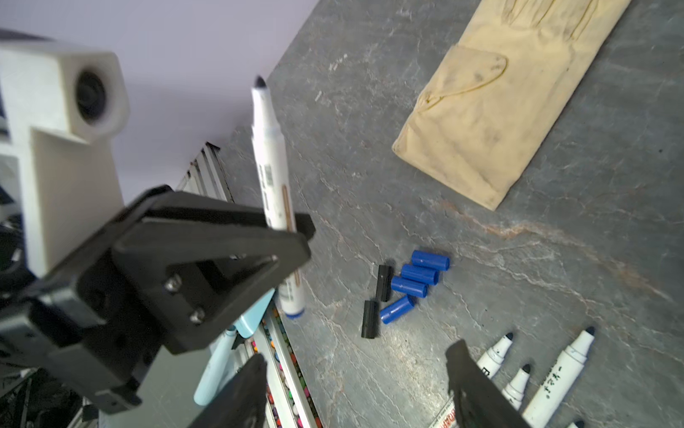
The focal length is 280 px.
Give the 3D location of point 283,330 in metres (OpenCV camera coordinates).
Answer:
(-0.076, 0.145, 0.387)

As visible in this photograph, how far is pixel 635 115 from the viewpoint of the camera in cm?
20.2

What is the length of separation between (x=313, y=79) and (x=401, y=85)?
0.18 meters

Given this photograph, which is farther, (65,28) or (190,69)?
(190,69)

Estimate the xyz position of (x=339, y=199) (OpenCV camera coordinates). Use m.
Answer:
(-0.002, -0.017, 0.367)

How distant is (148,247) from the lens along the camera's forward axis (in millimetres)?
127

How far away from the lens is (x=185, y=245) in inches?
5.14

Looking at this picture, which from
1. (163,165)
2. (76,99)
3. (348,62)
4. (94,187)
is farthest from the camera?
(163,165)

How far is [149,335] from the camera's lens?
0.15m

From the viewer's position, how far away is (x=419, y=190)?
0.30 m

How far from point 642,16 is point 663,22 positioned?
0.01m

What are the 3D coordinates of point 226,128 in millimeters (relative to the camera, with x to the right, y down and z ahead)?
(-250, -175, 637)

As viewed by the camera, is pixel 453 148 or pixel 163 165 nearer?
pixel 453 148

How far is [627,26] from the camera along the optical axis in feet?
0.71

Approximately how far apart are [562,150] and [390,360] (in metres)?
0.23

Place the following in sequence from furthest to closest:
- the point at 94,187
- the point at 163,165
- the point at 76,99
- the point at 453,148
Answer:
the point at 163,165 → the point at 453,148 → the point at 94,187 → the point at 76,99

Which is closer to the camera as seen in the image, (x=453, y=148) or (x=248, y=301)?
(x=248, y=301)

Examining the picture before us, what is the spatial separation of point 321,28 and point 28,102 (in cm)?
46.9

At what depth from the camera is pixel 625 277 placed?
186mm

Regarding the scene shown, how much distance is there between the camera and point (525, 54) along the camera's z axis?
0.26m

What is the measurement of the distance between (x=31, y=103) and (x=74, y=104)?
0.01 m

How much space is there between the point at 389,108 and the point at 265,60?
35.2cm

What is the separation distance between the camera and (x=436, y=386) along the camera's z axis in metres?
0.25
